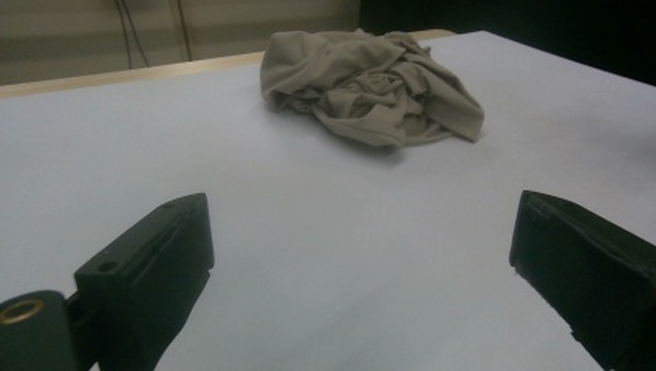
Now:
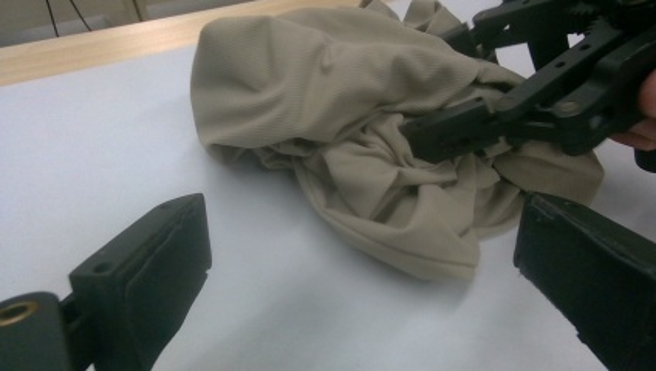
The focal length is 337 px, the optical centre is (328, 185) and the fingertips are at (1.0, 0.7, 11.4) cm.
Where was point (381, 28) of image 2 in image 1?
[358, 38]
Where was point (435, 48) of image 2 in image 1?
[381, 42]
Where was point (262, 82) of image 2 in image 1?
[297, 59]
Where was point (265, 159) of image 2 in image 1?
[297, 105]
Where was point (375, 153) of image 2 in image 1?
[352, 91]
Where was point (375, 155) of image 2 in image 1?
[352, 92]
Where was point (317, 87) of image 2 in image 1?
[324, 59]
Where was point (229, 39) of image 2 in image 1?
[284, 41]
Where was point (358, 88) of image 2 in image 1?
[343, 58]
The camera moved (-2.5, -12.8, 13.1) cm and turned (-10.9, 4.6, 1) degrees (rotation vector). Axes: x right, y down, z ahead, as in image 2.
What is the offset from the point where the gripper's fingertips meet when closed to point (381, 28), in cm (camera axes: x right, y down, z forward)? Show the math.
In image 1: (358, 38)
Lens distortion: small
With the camera's turn undone = (358, 38) rotated by (10.9, -4.6, -1) degrees = (329, -46)
Shift in y = -46 − 28 = -74 px
Pixels from centre = -46 − 185 = -231 px
Depth = (focal length × move down − pixels from centre × move ahead) ÷ shift = (337 × (-12.8) − (-231) × 13.1) ÷ (-74) = (-4313.6 − (-3026.1)) ÷ (-74) = -1287.5 ÷ (-74) = 17.4 cm
Right of the camera = (x − centre x) × depth ÷ focal length = (381 − 328) × 17.4 ÷ 337 = 2.7 cm
Down from the camera = (y − centre y) × depth ÷ focal length = (28 − 185) × 17.4 ÷ 337 = -8.1 cm
Offset = (right, down, depth) − fingertips = (2.7, -8.1, 17.4) − (1.0, 0.7, 11.4) = (1.7, -8.8, 6.0) cm
Is that point where the fingertips would close? no
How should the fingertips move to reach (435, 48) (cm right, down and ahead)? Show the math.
In image 1: (381, 42)
Lens distortion: small
With the camera's turn undone = (381, 42) rotated by (10.9, -4.6, -1) degrees = (354, -40)
Shift in y = -40 − 48 = -88 px
Pixels from centre = -40 − 185 = -225 px
Depth = (focal length × move down − pixels from centre × move ahead) ÷ shift = (337 × (-12.8) − (-225) × 13.1) ÷ (-88) = (-4313.6 − (-2947.5)) ÷ (-88) = -1366.1 ÷ (-88) = 15.5 cm
Right of the camera = (x − centre x) × depth ÷ focal length = (435 − 328) × 15.5 ÷ 337 = 4.9 cm
Down from the camera = (y − centre y) × depth ÷ focal length = (48 − 185) × 15.5 ÷ 337 = -6.3 cm
Offset = (right, down, depth) − fingertips = (4.9, -6.3, 15.5) − (1.0, 0.7, 11.4) = (3.9, -7.0, 4.1) cm
Is that point where the fingertips would close? no
